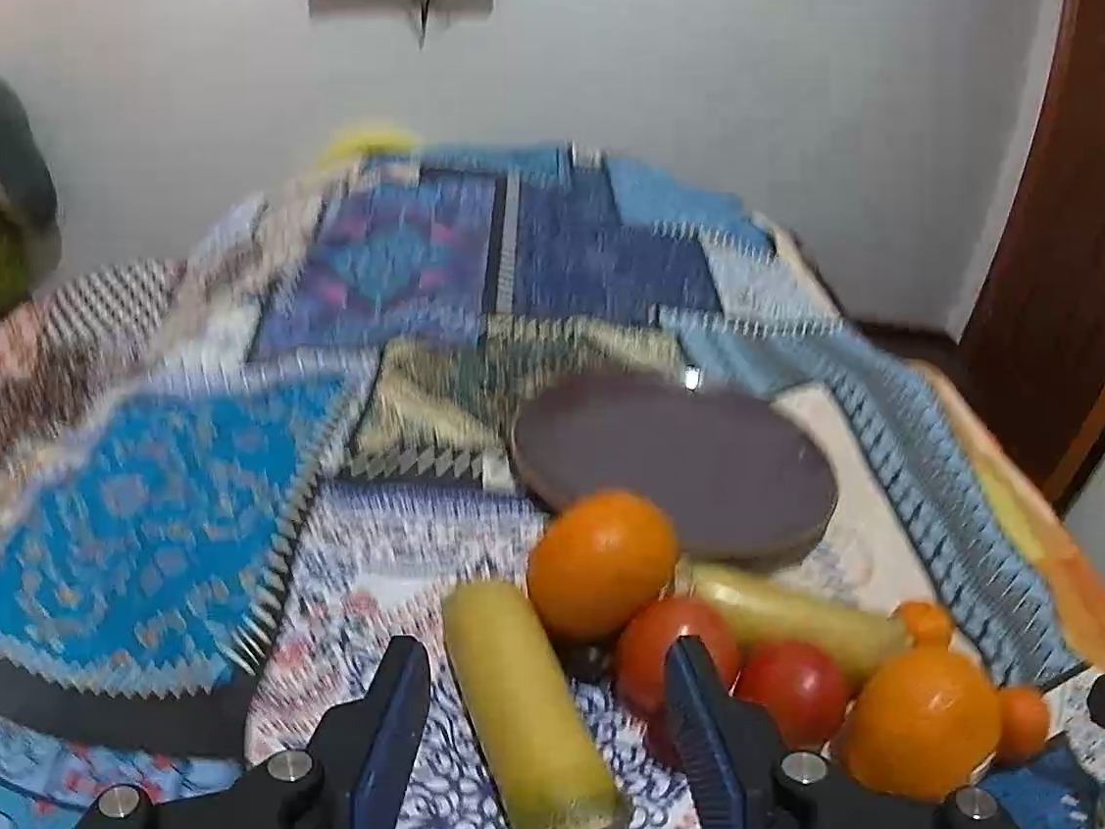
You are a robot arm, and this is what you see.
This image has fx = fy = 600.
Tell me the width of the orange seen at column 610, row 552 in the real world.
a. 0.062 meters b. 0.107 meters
a
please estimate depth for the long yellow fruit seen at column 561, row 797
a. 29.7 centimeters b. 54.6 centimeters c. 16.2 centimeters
c
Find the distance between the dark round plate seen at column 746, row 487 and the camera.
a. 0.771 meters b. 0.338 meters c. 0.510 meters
b
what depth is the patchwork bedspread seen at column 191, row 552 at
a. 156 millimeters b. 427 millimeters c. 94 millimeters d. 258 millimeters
d
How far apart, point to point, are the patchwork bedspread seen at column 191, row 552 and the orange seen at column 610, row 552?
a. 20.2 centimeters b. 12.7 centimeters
a
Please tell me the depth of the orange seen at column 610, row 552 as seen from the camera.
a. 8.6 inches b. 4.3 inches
a
